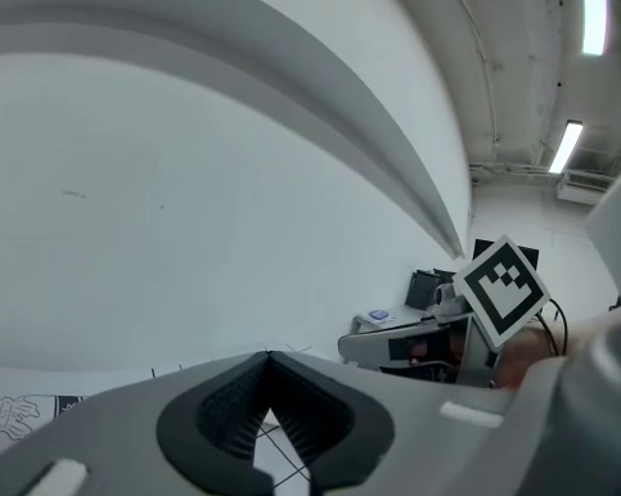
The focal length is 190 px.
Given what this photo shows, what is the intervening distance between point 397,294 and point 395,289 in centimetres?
8.5

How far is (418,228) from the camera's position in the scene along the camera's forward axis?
1.320 m

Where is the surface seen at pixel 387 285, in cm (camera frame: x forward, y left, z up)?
(106.1, -43.3, -20.5)

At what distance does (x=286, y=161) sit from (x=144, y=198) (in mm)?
350

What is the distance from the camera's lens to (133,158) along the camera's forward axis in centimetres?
25.0

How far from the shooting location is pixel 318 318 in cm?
67.2

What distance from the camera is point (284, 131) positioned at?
47.6cm

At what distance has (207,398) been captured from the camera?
0.172ft

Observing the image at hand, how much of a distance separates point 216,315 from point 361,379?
0.424 meters

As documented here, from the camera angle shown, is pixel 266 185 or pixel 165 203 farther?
pixel 266 185

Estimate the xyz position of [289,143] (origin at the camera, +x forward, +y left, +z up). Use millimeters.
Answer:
(493, 48, 284)

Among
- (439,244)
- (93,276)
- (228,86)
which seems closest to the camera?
(93,276)

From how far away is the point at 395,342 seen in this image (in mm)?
160

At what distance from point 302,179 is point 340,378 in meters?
0.527

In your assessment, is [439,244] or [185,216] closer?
[185,216]

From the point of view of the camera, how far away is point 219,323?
1.352ft

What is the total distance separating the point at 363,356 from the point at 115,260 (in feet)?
1.390

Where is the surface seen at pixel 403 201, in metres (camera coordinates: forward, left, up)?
(1.063, -0.521, 0.263)

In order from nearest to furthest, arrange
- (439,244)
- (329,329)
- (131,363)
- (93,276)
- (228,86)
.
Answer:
(93,276) → (131,363) → (228,86) → (329,329) → (439,244)

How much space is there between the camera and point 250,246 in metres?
0.450

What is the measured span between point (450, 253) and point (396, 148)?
2.636 m

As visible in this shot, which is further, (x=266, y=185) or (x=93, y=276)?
(x=266, y=185)

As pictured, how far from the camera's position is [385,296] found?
1065 mm
